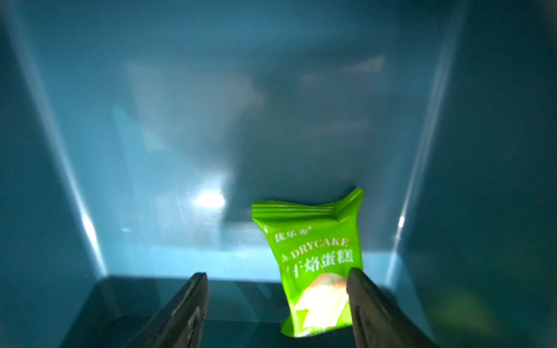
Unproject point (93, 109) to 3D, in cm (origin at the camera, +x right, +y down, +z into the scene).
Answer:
(-8.6, -2.7, 9.2)

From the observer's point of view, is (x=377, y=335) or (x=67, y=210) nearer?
(x=377, y=335)

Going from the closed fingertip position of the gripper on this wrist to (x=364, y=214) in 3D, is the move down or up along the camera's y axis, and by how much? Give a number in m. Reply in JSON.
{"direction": "up", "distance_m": 0.030}

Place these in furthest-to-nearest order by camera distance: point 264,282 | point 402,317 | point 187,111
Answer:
point 264,282 > point 187,111 > point 402,317

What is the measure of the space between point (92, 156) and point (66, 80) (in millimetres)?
33

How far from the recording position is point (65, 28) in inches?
3.25

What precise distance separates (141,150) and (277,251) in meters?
0.082

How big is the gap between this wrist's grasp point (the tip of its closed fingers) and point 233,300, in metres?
0.048

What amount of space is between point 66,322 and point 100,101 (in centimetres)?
11.3

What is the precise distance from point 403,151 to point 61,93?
0.163 metres

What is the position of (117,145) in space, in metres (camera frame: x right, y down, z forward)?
(-0.079, -0.012, 0.097)

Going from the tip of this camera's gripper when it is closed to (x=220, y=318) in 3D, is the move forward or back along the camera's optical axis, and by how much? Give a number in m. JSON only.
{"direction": "forward", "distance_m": 0.034}

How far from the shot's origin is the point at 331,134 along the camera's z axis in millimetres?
92

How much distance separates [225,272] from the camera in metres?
0.118

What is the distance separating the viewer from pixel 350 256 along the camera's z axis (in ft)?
0.310

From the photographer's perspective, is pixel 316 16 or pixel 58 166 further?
pixel 58 166

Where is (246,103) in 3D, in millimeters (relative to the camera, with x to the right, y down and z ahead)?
(-13, -29, 89)

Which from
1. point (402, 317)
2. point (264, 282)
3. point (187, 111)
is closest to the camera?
point (402, 317)

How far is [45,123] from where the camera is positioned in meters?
0.096

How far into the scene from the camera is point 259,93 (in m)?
0.088

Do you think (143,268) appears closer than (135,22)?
No

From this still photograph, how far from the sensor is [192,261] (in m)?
0.117

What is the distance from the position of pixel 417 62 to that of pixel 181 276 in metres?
0.161

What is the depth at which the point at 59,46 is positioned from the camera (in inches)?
3.34

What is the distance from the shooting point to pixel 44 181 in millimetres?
96

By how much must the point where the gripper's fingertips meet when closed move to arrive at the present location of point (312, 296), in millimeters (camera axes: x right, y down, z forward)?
(18, 7, 0)

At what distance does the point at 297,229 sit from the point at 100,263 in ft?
0.409
